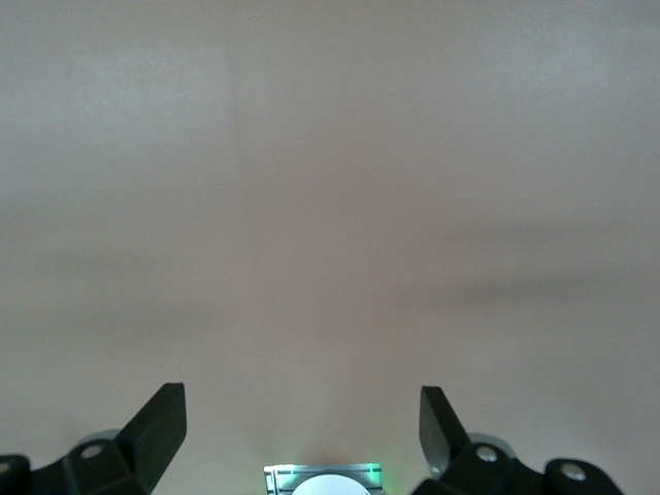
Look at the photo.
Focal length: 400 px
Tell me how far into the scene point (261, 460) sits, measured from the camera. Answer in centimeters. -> Roughly 66.1 cm.
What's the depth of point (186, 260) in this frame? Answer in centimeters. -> 57.3 cm.
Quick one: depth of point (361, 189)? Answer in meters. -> Depth: 0.541 m.
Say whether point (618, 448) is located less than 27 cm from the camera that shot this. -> No
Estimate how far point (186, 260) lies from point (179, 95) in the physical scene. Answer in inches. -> Estimated: 8.8 in.
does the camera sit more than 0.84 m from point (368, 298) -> No
